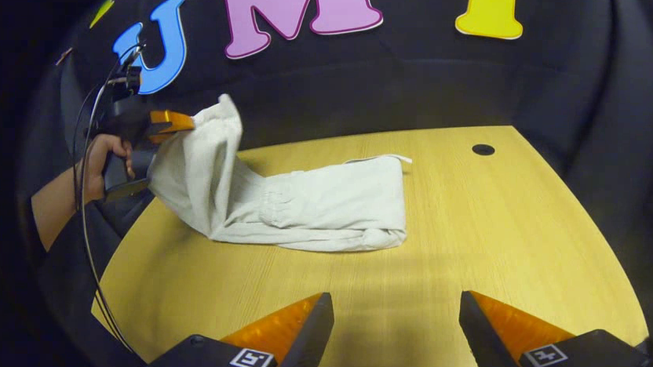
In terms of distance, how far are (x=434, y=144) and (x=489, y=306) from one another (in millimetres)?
551

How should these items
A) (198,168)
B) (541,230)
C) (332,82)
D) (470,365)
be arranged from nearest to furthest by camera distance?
1. (470,365)
2. (541,230)
3. (198,168)
4. (332,82)

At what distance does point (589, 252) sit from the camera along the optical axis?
0.684 ft

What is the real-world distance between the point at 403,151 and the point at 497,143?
0.831 ft

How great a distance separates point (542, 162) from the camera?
1.352 feet

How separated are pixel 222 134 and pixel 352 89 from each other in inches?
12.95

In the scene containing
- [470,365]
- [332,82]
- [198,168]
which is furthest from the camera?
[332,82]

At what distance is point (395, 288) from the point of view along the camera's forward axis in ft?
0.999

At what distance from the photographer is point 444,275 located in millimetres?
296

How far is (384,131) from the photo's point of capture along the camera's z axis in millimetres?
670

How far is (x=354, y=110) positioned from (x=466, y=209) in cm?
40.4

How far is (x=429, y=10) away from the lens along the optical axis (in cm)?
37.5

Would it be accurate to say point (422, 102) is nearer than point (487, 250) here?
No

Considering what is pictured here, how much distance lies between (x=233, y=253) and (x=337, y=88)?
0.477 meters

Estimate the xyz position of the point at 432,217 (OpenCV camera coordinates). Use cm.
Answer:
(17.6, 6.6, 39.2)

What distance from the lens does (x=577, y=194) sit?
458mm

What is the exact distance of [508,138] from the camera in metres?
0.525

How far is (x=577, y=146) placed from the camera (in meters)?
0.425

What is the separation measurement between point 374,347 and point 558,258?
1.000 feet

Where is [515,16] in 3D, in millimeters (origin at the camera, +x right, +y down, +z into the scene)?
(375, -445, 314)

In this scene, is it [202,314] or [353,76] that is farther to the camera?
[353,76]

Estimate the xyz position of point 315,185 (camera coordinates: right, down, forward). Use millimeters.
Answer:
(-21, 4, 477)

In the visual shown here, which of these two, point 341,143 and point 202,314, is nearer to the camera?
point 202,314
